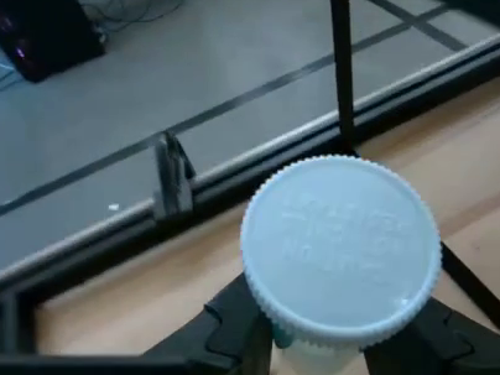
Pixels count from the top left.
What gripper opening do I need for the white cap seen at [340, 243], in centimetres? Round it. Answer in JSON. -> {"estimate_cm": 3}
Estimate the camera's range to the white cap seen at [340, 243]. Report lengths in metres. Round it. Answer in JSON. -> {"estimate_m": 0.06}
